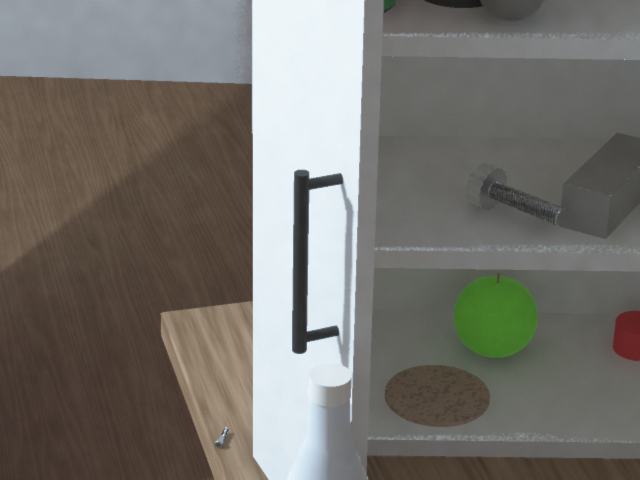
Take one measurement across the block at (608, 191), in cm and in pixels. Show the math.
Physical span ~ 5.8 cm
Edges: (582, 165), (630, 212)
Span in pixels = sqrt((630 - 582)**2 + (212 - 165)**2) = 67 px
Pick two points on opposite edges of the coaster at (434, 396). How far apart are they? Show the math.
Physical span ~ 9.4 cm
Edges: (385, 396), (489, 396)
Span in pixels = 489 - 385 = 104 px
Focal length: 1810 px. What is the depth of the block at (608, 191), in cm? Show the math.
Distance from the camera = focal length * physical span / span in pixels = 1810 * 5.8 / 67 = 156.7 cm
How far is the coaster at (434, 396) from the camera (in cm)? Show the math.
Distance from the camera = focal length * physical span / span in pixels = 1810 * 9.4 / 104 = 163.6 cm
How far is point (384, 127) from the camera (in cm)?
167.0
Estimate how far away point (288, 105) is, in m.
1.339
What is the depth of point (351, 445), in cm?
129.5
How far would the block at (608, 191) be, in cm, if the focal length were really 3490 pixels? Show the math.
Distance from the camera = focal length * physical span / span in pixels = 3490 * 5.8 / 67 = 302.1 cm
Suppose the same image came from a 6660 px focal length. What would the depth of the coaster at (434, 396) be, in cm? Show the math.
Distance from the camera = focal length * physical span / span in pixels = 6660 * 9.4 / 104 = 602.0 cm
